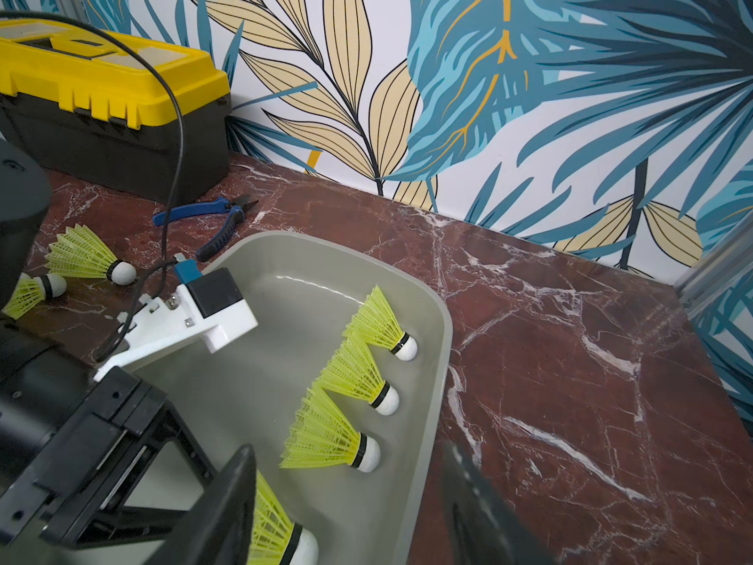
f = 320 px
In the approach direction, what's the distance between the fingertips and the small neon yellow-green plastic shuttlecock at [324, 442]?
Something like 111 mm.
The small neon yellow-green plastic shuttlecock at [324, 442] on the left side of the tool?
yes
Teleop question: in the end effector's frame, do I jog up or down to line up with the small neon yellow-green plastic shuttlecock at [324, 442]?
Move down.
